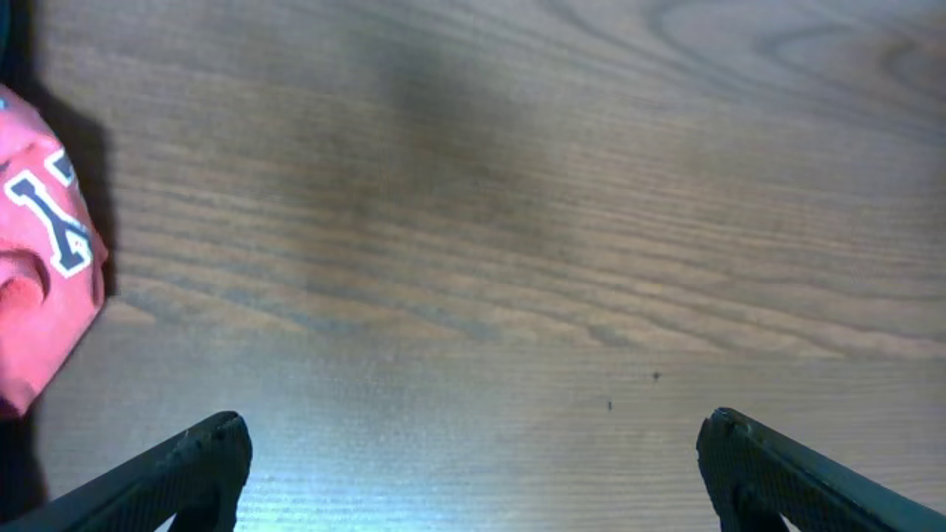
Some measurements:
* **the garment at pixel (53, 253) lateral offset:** 18 cm to the left
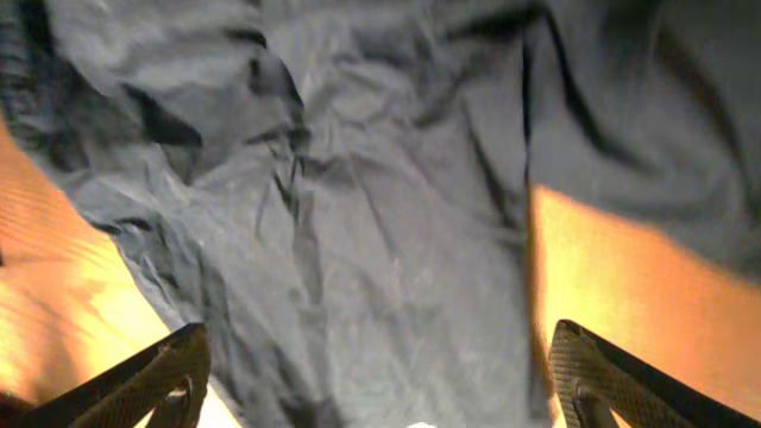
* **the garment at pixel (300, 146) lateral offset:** 5 cm to the left
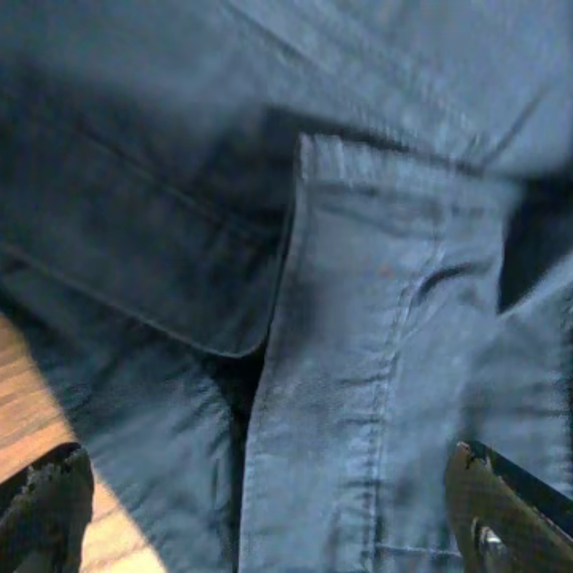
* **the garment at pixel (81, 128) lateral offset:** 6 cm to the left
